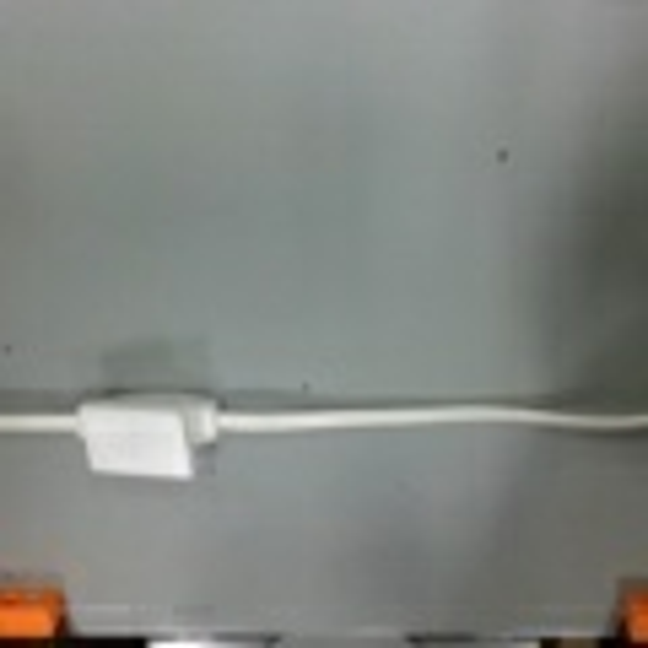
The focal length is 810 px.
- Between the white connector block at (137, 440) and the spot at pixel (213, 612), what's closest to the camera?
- The white connector block at (137, 440)
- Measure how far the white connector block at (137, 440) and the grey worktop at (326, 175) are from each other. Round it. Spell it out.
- Five inches
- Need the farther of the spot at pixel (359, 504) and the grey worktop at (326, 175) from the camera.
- The spot at pixel (359, 504)
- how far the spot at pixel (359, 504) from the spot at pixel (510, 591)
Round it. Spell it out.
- Three inches
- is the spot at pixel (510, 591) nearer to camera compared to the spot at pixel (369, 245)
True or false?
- False
